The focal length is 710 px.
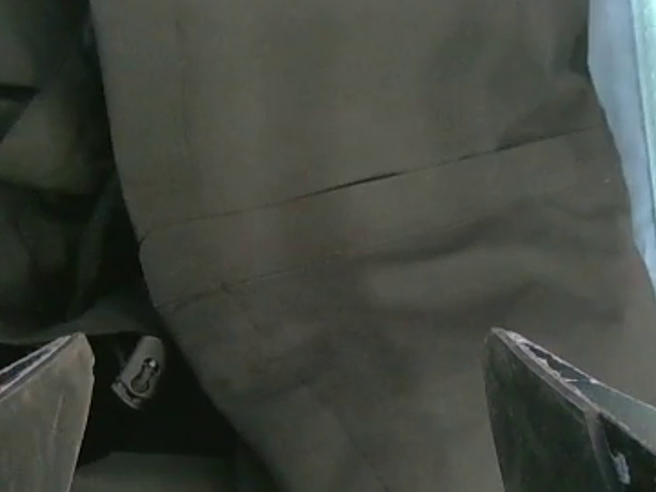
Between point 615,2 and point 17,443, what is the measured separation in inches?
13.62

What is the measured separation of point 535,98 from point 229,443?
19.5 cm

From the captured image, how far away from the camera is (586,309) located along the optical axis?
0.887 ft

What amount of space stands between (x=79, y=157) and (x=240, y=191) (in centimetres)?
5.2

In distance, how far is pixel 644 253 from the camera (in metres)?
0.340

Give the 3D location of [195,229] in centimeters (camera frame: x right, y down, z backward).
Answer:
(-4.2, -0.5, -22.2)

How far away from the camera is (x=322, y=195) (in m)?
0.247

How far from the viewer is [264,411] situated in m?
0.196

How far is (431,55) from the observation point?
10.74 inches

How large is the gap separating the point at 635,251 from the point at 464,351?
12.4 centimetres

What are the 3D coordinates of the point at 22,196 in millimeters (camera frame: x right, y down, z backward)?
(-102, -16, -233)

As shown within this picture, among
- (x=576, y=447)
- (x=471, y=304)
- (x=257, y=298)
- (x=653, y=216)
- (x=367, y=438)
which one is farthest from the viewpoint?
(x=653, y=216)

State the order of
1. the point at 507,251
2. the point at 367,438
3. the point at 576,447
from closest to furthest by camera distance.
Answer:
the point at 576,447 → the point at 367,438 → the point at 507,251

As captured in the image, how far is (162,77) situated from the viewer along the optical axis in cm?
21.3

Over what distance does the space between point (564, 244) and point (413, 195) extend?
0.068 meters

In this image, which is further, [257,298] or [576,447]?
[257,298]

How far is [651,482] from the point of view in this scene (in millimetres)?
81

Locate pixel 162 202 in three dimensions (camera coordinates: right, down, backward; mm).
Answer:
(-51, -13, -217)

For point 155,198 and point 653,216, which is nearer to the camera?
point 155,198

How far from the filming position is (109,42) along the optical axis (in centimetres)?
20.2

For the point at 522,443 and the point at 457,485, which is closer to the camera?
the point at 522,443

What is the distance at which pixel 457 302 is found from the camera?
0.247m

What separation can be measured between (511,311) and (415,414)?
65 millimetres
